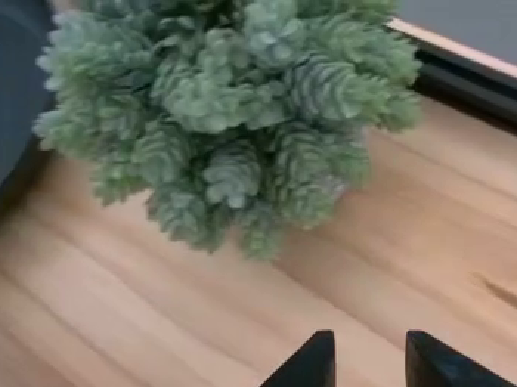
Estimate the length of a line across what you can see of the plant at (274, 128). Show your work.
Physical size ≈ 14.5 cm
Edge pixels: (34, 128), (406, 128)
Size in the image = 406 - 34 = 372 px
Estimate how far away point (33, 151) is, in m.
0.295
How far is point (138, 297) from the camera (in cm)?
27.9
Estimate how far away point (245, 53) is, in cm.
15.7
